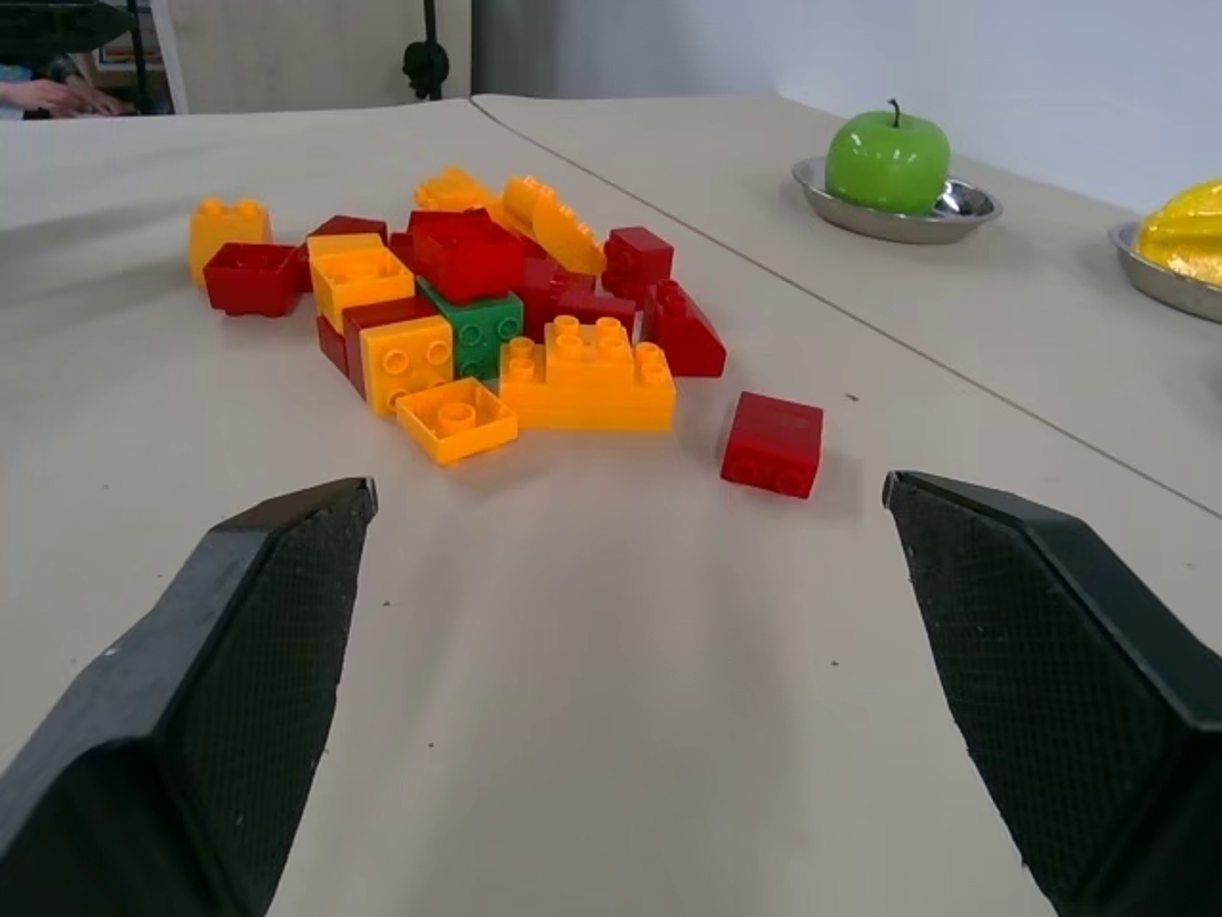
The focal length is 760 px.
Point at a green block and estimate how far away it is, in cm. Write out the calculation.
Location: (485, 323)
Edges: (456, 377), (469, 304)
Size in the image = sqrt((469 - 456)^2 + (377 - 304)^2) = 74 px
Physical size ≈ 2.8 cm
Depth = focal length * physical size / size in the image = 760 * 2.8 / 74 = 28.8 cm
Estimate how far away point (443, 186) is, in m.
0.40
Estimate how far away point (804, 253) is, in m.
0.46
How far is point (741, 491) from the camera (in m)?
0.26
